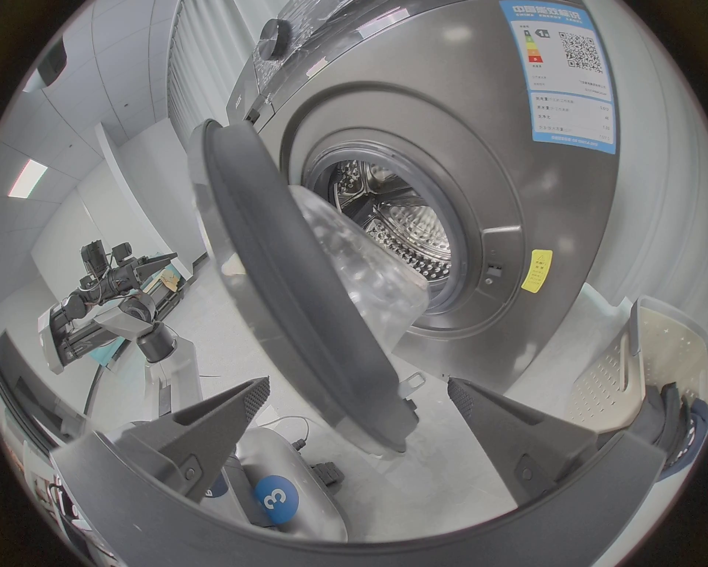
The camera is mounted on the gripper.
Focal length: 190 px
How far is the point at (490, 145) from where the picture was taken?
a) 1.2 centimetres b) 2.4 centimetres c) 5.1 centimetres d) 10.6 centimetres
d
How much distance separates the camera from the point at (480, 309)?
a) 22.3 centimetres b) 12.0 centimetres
a
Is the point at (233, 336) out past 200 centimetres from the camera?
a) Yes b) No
b
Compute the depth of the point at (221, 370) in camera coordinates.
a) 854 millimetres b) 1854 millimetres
a
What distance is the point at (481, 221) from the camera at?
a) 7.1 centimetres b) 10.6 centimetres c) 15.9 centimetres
c
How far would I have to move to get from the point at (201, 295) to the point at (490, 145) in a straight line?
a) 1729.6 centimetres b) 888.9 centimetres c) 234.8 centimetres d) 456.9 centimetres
c
